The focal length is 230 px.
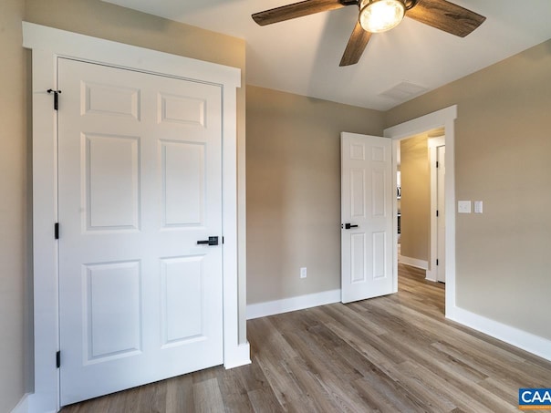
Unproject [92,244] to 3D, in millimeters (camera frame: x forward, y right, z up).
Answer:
(1444, -1129, -236)

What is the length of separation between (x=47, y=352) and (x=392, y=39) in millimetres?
3152

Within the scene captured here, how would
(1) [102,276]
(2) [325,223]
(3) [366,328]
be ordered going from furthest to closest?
(2) [325,223]
(3) [366,328]
(1) [102,276]

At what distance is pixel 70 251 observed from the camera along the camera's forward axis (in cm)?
140

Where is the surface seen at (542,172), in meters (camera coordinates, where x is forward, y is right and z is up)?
(1.87, 2.16, 0.27)

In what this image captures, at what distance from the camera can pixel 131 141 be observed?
1.52m

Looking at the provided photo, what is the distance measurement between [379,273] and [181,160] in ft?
9.02

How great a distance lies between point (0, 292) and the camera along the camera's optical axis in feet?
3.87

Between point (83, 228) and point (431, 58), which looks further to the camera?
point (431, 58)

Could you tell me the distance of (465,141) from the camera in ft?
7.71

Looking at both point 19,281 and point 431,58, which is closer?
point 19,281

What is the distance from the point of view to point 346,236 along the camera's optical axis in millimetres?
2865

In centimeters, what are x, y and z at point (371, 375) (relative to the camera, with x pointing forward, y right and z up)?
(165, 69, -120)

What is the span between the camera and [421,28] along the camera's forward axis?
1.72 m

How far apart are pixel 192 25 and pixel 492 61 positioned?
260 cm

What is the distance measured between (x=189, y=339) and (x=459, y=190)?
112 inches

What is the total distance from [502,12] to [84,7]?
2.70 meters

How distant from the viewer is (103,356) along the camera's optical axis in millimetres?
1470

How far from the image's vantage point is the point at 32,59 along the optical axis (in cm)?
133

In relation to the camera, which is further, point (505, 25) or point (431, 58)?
point (431, 58)

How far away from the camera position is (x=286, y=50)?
1.96m

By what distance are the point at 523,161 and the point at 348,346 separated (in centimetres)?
217

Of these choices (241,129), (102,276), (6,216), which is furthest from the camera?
(241,129)
